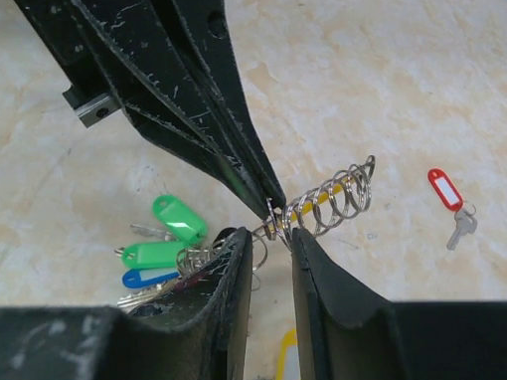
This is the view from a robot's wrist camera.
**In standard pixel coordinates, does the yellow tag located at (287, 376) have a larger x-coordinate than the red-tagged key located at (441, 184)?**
No.

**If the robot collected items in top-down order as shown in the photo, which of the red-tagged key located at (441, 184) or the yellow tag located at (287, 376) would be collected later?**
The yellow tag.

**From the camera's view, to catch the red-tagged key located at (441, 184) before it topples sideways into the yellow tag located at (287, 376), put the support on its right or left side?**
Left.

